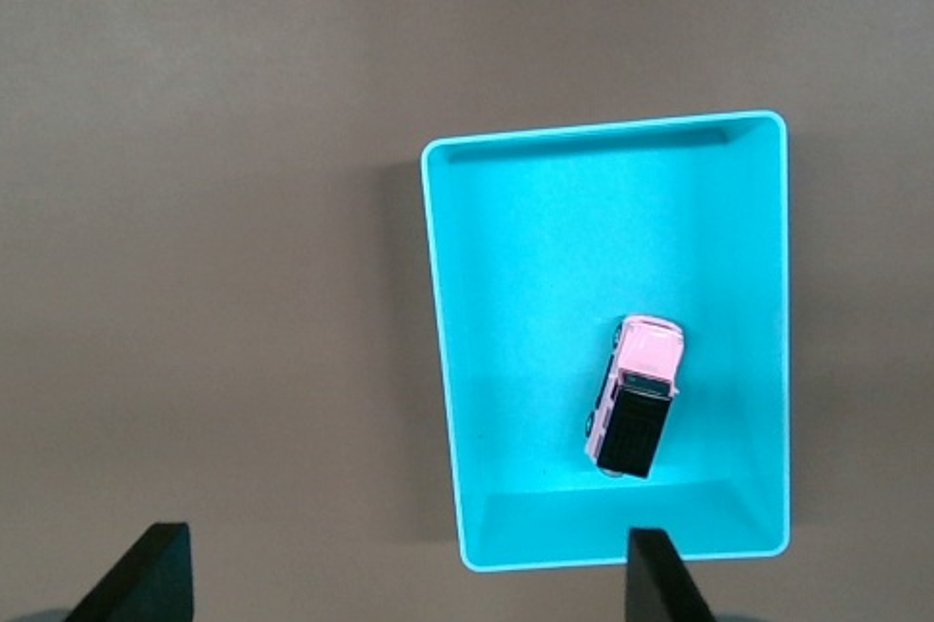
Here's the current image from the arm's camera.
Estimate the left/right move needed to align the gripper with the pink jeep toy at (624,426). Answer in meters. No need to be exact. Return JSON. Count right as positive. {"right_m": 0.14}
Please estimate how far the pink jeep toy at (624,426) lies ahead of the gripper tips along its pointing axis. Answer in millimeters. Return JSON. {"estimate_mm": 397}
